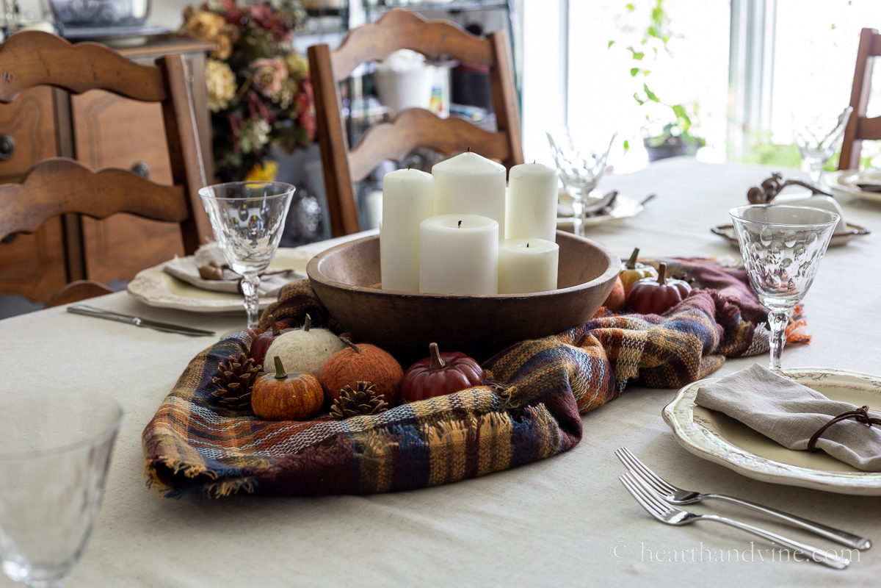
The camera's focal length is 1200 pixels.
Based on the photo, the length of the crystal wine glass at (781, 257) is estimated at 145 millimetres.
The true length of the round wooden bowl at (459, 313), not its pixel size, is 257 millimetres.
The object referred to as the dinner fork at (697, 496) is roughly 213 millimetres long.
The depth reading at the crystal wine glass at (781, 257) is 1061 millimetres.
